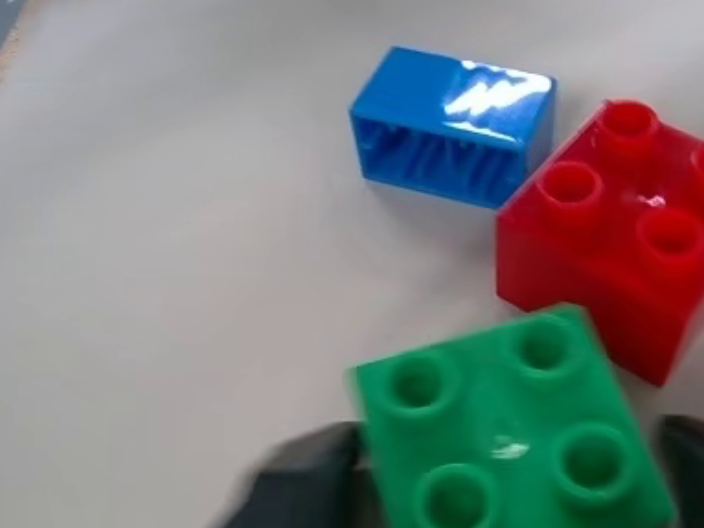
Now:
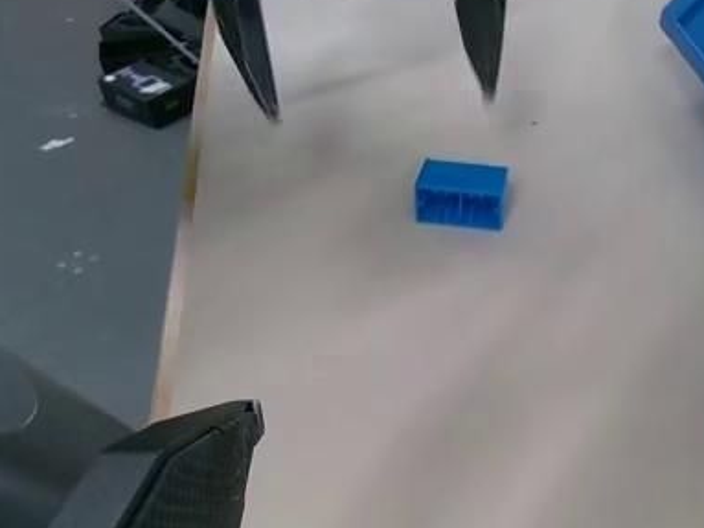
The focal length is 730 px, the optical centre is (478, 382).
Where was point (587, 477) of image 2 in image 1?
out of view
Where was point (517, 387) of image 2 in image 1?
out of view
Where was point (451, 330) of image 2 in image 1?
hidden
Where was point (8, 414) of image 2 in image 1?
out of view
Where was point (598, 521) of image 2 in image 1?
out of view
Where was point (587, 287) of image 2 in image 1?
hidden
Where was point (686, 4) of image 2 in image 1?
out of view
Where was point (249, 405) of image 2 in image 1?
on the gripper
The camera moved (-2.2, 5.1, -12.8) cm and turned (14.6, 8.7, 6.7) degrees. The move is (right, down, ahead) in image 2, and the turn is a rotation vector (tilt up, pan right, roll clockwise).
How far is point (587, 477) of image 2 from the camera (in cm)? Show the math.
Match in image 1: out of view, so can't triangulate
Depth ≈ 19.6 cm
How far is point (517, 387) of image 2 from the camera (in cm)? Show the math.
Match in image 1: out of view, so can't triangulate
Depth ≈ 21.9 cm
